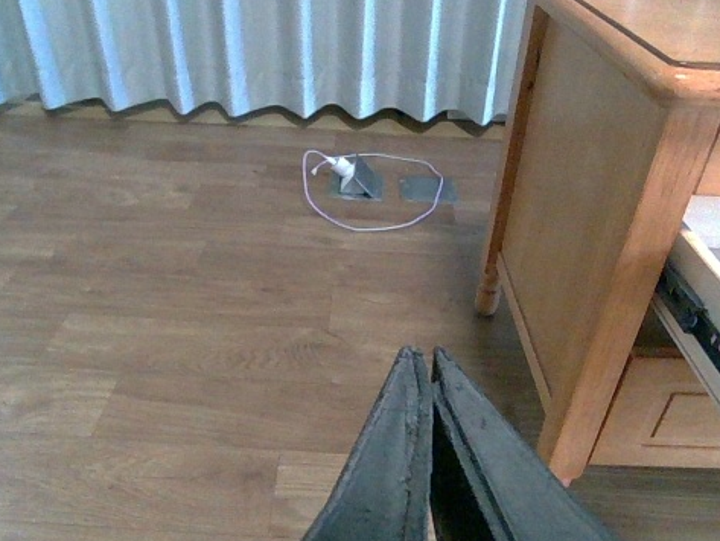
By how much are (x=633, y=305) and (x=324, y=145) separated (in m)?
1.131

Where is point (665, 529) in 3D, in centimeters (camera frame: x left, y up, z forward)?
(-33.9, -28.6, 67.7)

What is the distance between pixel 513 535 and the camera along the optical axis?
6.5 cm

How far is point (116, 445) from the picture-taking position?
0.749m

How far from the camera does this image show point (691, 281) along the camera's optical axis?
444mm

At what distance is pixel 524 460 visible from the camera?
0.243ft

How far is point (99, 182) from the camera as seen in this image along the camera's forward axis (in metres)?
1.299

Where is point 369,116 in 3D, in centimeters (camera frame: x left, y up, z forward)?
(-2.5, 42.7, 167.5)

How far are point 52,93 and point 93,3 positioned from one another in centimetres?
28.2

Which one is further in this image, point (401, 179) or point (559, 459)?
point (401, 179)

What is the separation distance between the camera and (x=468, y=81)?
1.559 metres

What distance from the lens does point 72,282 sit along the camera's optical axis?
1.007m

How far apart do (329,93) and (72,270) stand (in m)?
0.836

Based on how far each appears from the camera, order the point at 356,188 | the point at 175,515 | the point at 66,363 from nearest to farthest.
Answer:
the point at 175,515
the point at 66,363
the point at 356,188

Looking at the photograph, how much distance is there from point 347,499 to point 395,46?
157.3 cm

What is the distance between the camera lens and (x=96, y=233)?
1130 mm

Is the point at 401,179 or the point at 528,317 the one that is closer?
the point at 528,317

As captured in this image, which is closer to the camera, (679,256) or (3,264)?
(679,256)

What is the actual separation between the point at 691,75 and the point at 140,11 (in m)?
1.393

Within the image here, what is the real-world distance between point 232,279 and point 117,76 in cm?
79.2

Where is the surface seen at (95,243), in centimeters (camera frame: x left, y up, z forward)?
(48.6, 5.1, 110.6)

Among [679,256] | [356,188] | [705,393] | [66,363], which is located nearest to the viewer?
[679,256]

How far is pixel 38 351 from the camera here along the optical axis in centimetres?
87.6
